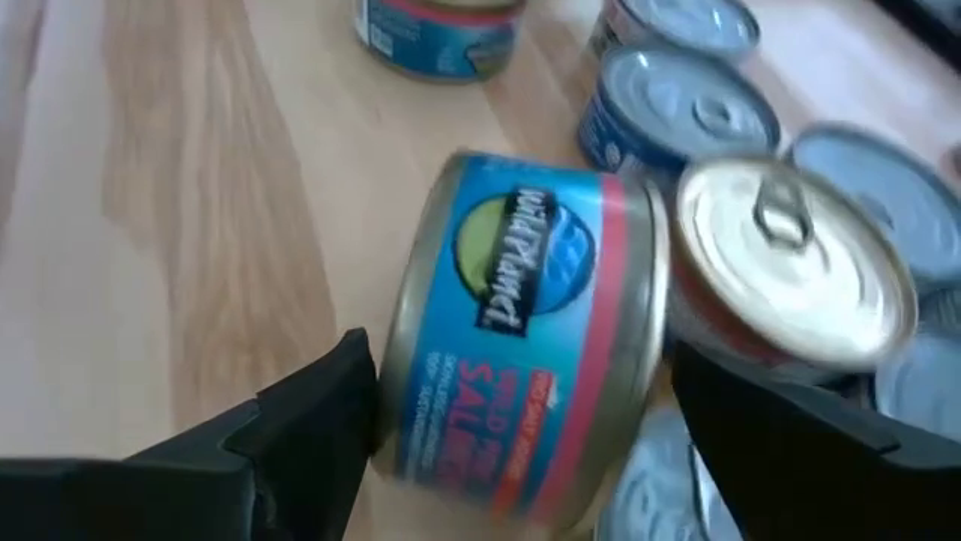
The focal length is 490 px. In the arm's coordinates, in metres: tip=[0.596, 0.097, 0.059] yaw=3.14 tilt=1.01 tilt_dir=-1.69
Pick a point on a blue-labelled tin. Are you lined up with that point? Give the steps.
Blue-labelled tin: at (524, 338)
Where the gripper would land, going straight down: (535, 356)
Gap right in the image ≈ -0.009 m
Gap up in the image ≈ -0.008 m, ignoring height (the point only appears above the landing spot because of the viewpoint)
Image right, in the arm's axes = (cos(yaw), sin(yaw)) = (cos(3.14), sin(3.14)) = (-1.000, 0.002)
Image up, in the arm's axes = (-sin(yaw), cos(yaw)) = (-0.002, -1.000)
Move = gap right * image right + gap up * image up = -0.009 * (-1.000, 0.002) + (-0.008) * (-0.002, -1.000) = (0.009, 0.008) m
Target = tip + move = (0.596, 0.097) + (0.009, 0.008) = (0.605, 0.105) m
Distance to move = sqrt(0.009^2 + 0.008^2) = 0.012 m
Lined up (within 0.02 m)? 0.012 < 0.02, so yes
